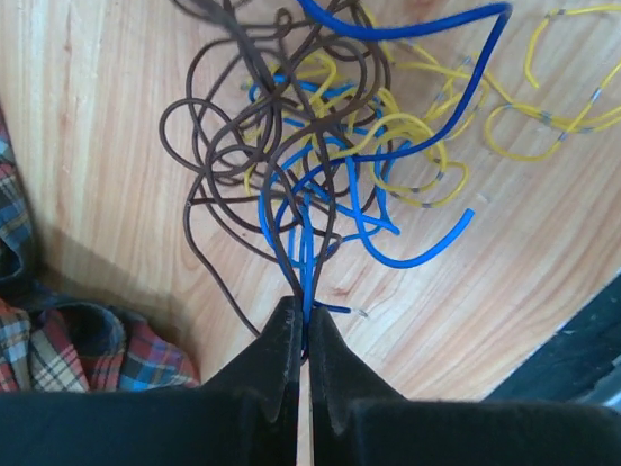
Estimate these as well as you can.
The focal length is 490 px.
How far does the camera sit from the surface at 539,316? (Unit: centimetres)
~20.5 cm
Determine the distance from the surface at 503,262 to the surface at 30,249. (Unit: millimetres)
~253 mm
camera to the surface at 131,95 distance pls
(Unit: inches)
~8.7 in
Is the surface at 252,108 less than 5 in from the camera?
Nope
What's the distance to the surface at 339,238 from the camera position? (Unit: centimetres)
~21.6 cm
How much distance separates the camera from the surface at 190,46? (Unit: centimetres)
~20.1 cm
